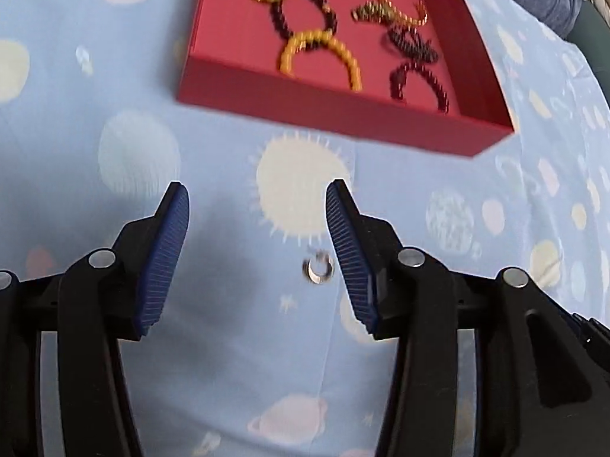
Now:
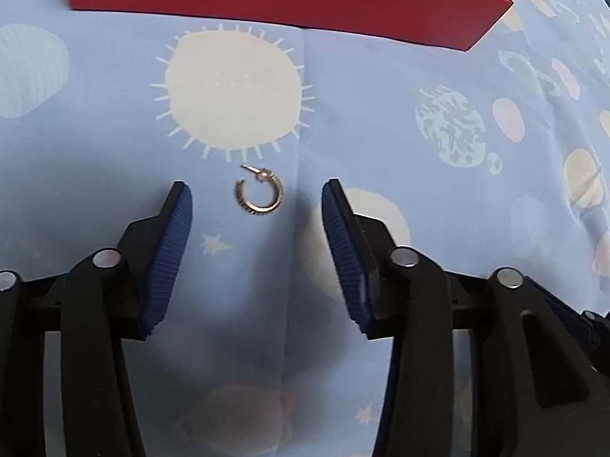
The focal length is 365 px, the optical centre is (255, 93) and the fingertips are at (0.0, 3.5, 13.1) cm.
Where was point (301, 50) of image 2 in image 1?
[353, 159]
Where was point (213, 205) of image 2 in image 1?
[287, 275]
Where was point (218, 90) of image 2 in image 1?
[294, 190]
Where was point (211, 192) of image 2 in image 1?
[287, 266]
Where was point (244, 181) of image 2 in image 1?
[309, 260]
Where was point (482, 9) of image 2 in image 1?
[489, 134]
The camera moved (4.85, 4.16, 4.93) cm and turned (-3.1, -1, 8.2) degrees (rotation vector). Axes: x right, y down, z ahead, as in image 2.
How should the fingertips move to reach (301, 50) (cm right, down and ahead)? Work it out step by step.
Match in image 1: (353, 159)
Lens distortion: small
Without the rotation = (353, 159) rotated by (3.1, 1, -8.2) degrees = (366, 124)
Shift in y = 124 - 50 = 74 px
Pixels from centre = 124 - 93 = 31 px
Depth = (focal length * move down - pixels from centre * move ahead) / shift = (365 * 4.16 - 31 * 4.93) / 74 = (1518.4 - 152.83) / 74 = 1365.57 / 74 = 18.5 cm
Right of the camera = (x - centre x) * depth / focal length = (301 - 255) * 18.5 / 365 = 2.3 cm
Down from the camera = (y - centre y) * depth / focal length = (50 - 93) * 18.5 / 365 = -2.2 cm
Offset = (right, down, depth) - fingertips = (2.3, -2.2, 18.5) - (0.0, 3.5, 13.1) = (2.3, -5.7, 5.4) cm
Between the fingers? no
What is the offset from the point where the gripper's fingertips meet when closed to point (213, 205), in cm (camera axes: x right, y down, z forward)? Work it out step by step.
Match in image 1: (287, 275)
Lens distortion: too large to triangulate
Depth ~ 13.0 cm
Right of the camera = (x - centre x) * depth / focal length = (213 - 255) * 13.0 / 365 = -1.5 cm
Down from the camera = (y - centre y) * depth / focal length = (205 - 93) * 13.0 / 365 = 4.0 cm
Offset = (right, down, depth) - fingertips = (-1.5, 4.0, 13.0) - (0.0, 3.5, 13.1) = (-1.5, 0.5, -0.1) cm
Between the fingers? yes
